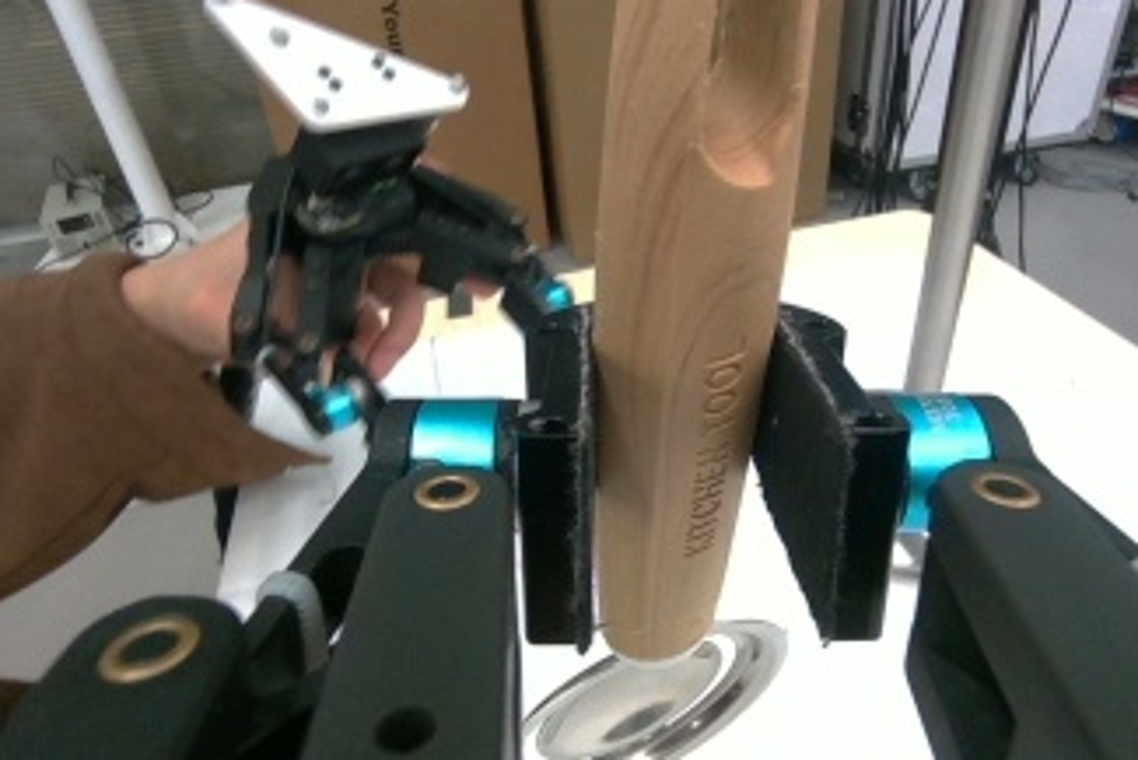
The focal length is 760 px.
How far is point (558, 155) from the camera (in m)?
1.865
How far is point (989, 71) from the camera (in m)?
0.276
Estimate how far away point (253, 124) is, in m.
2.530
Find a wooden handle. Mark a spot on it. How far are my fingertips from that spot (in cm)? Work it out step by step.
Where the fingertips would meet: at (658, 383), depth ≈ 11.2 cm
Wooden handle: at (730, 197), depth ≈ 8.0 cm
Forward = object depth − fingertip depth = 8.0 − 11.2 = -3.2 cm
Right of the fingertips ≈ 0.5 cm
Down from the fingertips ≈ -2.1 cm
Total distance = √(forward² + right² + down²) = √((-3.2)² + 0.5² + (-2.1)²) = 3.9 cm
